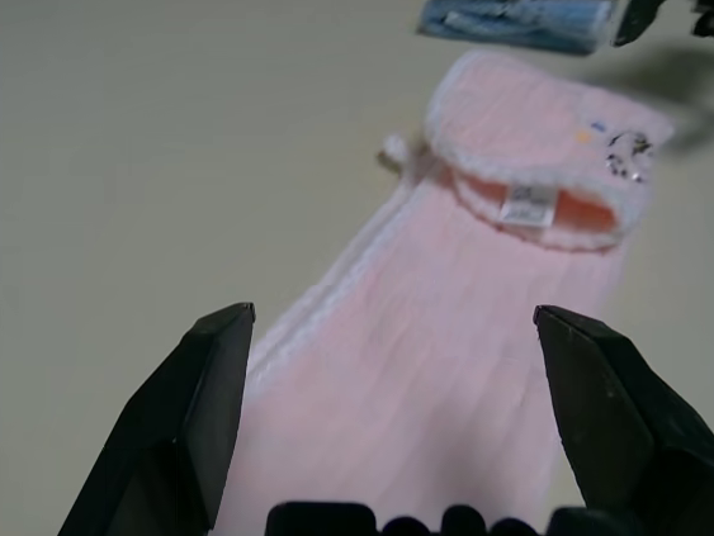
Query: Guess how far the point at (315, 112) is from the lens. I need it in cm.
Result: About 38.9 centimeters
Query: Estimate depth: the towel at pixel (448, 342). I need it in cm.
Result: About 22.0 centimeters
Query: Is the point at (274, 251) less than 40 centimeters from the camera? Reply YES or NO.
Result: YES
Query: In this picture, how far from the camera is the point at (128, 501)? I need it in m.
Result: About 0.067 meters
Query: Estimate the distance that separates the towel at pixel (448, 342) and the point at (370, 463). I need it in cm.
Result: About 6.2 centimeters
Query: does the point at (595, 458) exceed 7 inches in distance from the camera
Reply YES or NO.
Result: NO
